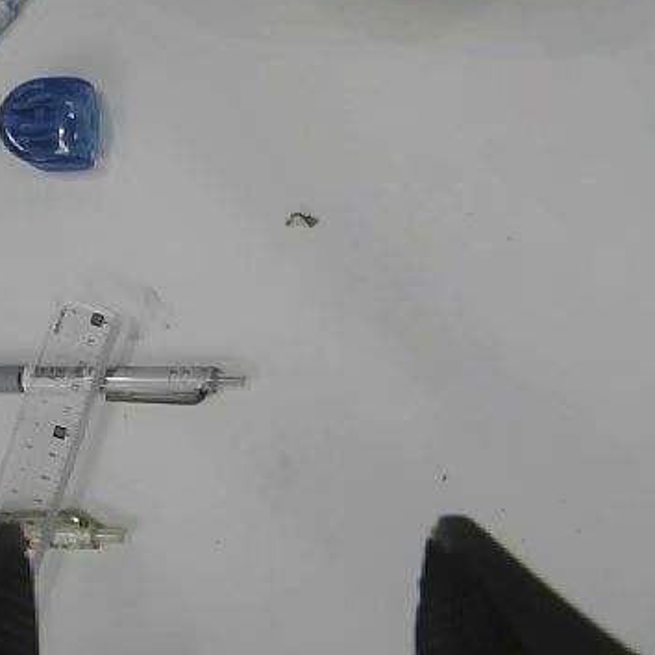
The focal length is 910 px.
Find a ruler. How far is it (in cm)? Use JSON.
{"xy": [80, 339], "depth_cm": 38.3}
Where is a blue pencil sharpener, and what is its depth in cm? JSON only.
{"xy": [47, 113], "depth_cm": 38.0}
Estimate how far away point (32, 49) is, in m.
0.399
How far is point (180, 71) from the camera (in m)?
0.388
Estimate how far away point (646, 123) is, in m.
0.357
